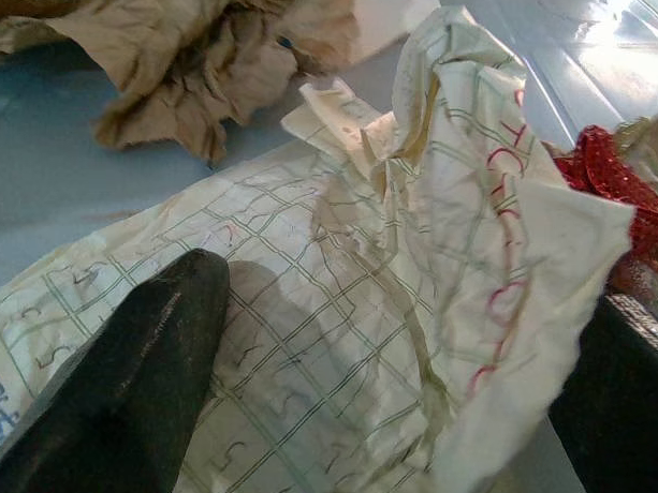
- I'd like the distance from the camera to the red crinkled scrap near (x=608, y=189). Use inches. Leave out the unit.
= 3.9
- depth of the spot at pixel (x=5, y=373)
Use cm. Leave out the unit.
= 9.6
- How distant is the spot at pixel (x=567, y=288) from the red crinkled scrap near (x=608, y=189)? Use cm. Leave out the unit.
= 4.6
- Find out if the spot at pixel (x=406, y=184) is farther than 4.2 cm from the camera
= yes
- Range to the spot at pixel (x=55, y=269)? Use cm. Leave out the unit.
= 10.9
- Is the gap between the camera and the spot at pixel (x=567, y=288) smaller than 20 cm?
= yes
